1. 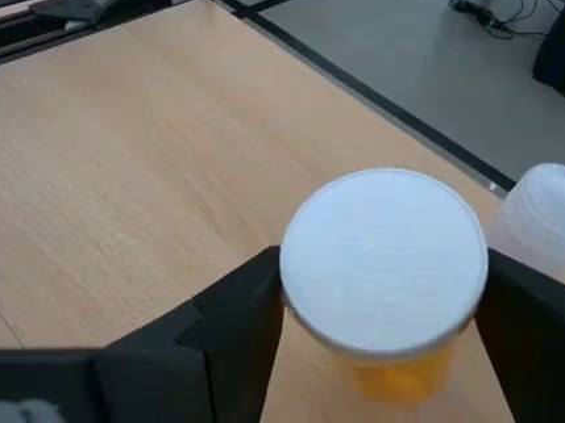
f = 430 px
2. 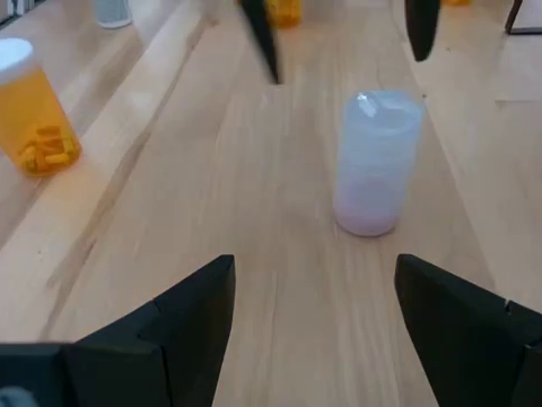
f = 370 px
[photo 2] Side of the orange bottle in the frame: left.
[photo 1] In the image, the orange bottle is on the right.
